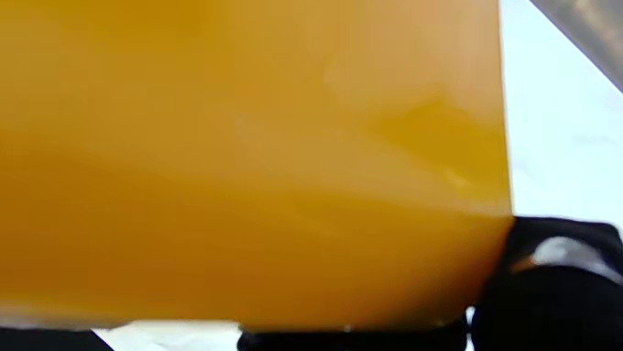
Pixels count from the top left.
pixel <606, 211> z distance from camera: 50.5 cm
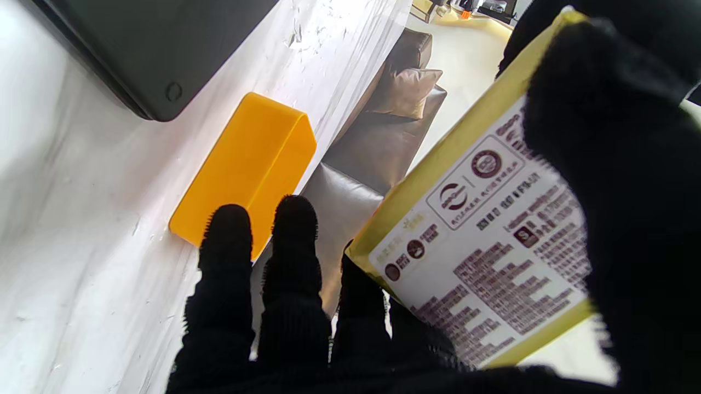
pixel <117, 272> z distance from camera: 23.6 cm
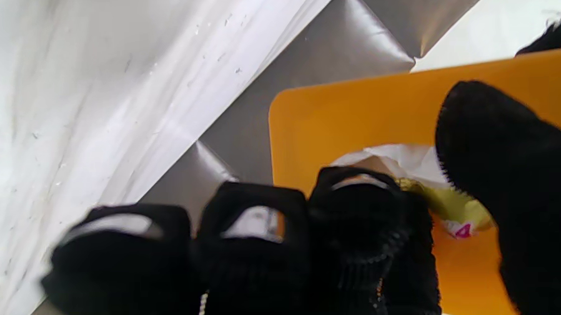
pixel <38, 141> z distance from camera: 26.3 cm
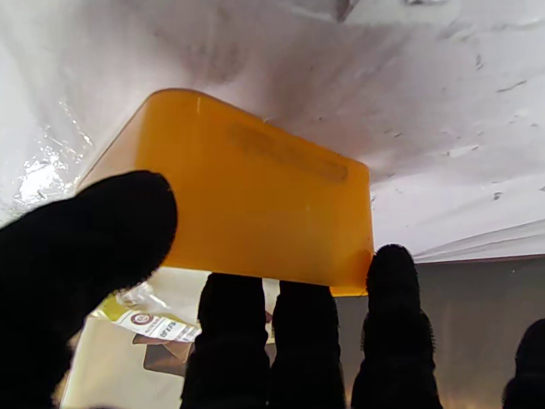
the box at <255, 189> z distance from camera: 12.2 cm
